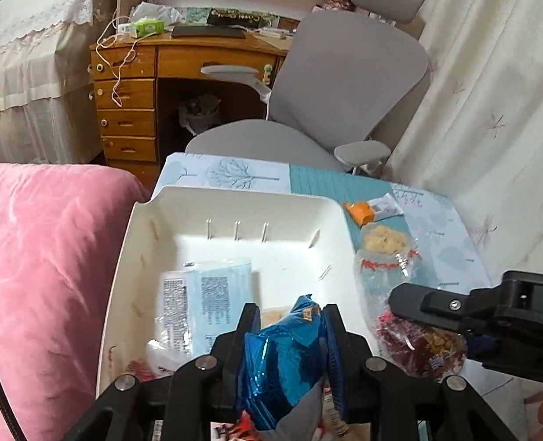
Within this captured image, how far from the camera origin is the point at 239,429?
5.82 inches

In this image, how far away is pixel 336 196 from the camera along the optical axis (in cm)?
48.0

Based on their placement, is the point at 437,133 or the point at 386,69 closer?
the point at 437,133

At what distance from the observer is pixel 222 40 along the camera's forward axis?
902 millimetres

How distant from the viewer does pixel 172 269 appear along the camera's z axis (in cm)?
32.0

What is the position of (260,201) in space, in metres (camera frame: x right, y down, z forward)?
(-0.013, -0.023, 0.326)

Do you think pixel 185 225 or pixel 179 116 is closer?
pixel 185 225

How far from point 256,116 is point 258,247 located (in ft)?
4.530

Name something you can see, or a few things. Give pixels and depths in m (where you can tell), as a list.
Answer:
- white bin (129,254): 0.248 m
- grey office chair (332,92): 0.778 m
- wooden desk (129,78): 0.936 m
- pink quilt (23,276)
- light blue packet (204,298): 0.274 m
- blue foil snack bag (283,364): 0.077 m

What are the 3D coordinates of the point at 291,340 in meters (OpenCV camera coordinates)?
(0.006, 0.040, 0.085)

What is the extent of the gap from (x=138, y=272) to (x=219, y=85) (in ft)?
4.813

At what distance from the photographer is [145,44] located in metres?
0.828

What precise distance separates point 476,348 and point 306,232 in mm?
275

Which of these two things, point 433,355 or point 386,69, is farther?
point 386,69

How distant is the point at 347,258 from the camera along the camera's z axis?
28.8cm

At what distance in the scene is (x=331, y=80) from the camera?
772mm

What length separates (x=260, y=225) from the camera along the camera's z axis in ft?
1.166

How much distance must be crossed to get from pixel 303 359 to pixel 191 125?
149.9cm
